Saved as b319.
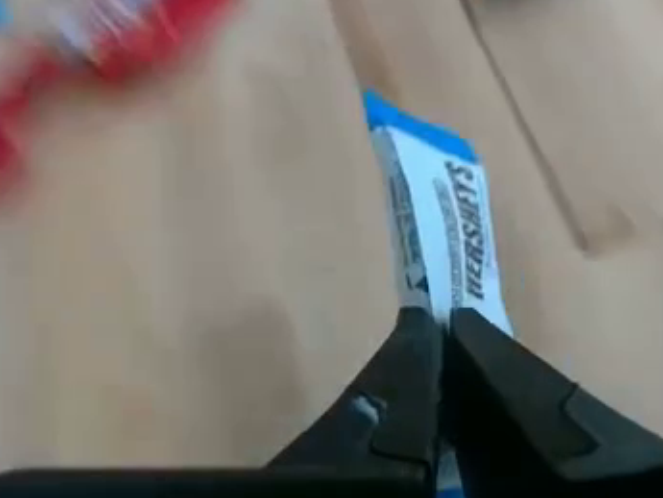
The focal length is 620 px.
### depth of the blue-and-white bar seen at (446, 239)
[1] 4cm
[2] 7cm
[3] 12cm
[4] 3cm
3

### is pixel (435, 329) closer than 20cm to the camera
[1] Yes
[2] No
1

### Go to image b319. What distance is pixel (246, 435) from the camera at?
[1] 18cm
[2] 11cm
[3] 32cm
1

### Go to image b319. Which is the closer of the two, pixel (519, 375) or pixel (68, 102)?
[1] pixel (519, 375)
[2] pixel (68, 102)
1

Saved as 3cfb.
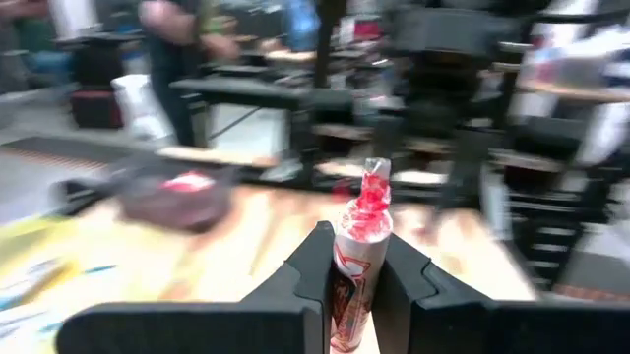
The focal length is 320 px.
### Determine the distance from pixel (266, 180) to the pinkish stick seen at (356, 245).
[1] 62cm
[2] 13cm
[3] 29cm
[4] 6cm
1

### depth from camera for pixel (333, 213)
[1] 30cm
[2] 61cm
2

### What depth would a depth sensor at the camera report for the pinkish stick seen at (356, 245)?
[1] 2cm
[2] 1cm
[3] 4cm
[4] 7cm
4

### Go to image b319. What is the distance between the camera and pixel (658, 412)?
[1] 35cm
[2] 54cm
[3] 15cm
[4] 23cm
3

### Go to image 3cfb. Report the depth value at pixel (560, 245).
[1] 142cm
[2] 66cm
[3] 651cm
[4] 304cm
2

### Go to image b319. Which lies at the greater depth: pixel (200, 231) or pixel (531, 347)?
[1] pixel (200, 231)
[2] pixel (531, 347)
1

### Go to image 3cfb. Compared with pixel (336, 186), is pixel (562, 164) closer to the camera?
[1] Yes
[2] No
1

